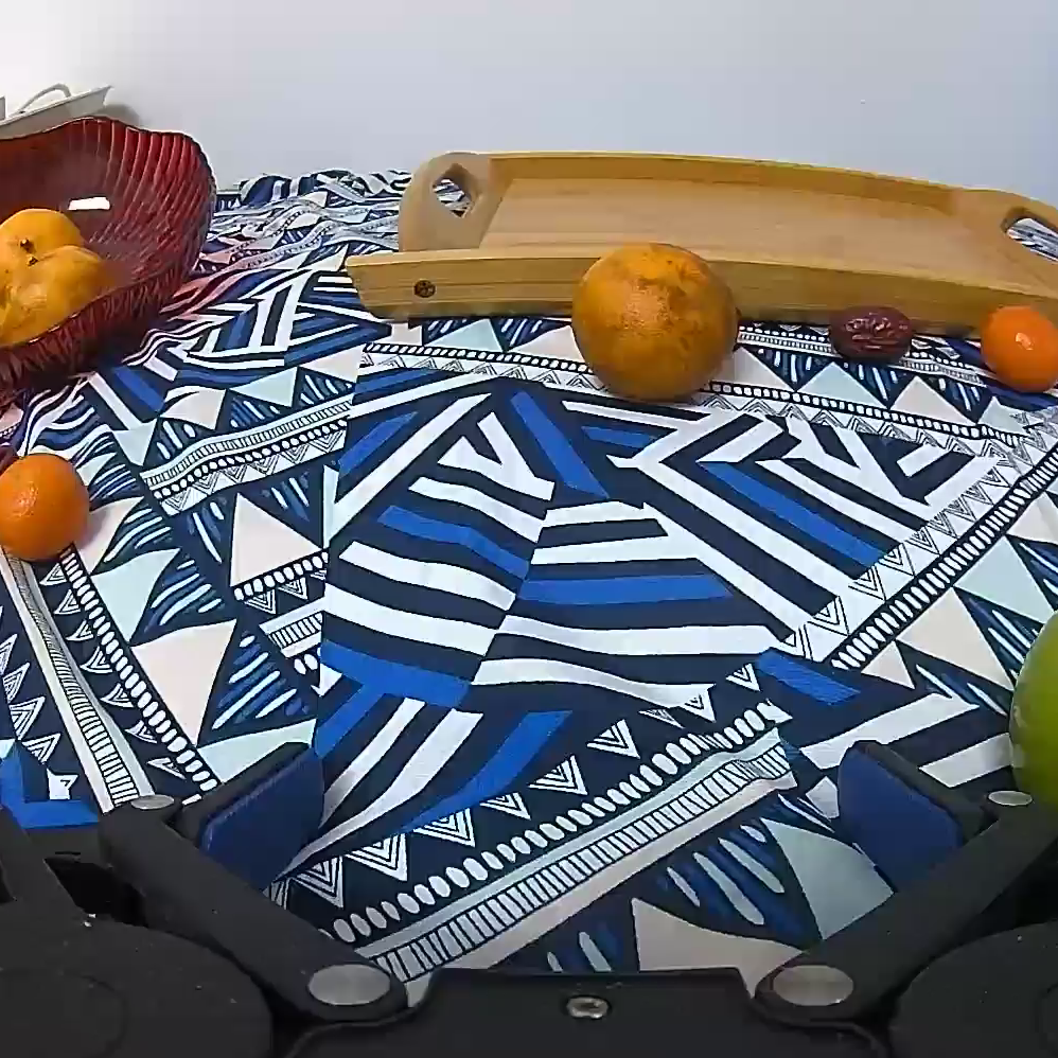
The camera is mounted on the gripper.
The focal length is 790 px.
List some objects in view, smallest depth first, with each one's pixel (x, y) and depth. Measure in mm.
orange fruit: [653, 321], 223 mm
dried red date: [874, 333], 264 mm

